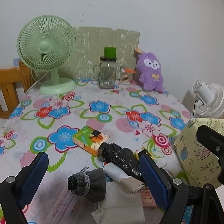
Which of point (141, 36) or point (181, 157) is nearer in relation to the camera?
point (181, 157)

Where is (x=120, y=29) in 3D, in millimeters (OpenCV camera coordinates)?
(58, -422, 571)

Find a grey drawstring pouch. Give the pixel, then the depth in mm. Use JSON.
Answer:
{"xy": [89, 184], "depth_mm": 166}

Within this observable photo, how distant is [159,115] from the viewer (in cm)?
44.3

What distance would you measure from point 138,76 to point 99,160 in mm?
533

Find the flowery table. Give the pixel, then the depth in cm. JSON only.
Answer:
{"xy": [96, 106], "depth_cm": 45.1}

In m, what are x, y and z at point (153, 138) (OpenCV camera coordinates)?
(0.117, 0.072, 0.341)

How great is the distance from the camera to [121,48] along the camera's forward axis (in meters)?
0.63

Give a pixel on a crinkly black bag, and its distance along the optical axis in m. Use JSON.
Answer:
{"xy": [120, 159], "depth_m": 0.225}

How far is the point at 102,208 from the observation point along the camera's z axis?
0.522 feet

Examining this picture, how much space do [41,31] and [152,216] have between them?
0.56 m

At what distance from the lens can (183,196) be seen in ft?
0.18

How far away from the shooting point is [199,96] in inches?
27.66

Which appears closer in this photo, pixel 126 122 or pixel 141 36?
pixel 126 122

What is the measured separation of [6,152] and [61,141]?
0.15 meters

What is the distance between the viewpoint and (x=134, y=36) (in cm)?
60.1

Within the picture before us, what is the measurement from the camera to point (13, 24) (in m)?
0.41

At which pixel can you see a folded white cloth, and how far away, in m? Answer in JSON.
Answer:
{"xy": [119, 206], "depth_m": 0.161}

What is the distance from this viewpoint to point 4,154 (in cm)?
22.2

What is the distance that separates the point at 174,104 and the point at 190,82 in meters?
0.46

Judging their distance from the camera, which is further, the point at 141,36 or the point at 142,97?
the point at 141,36
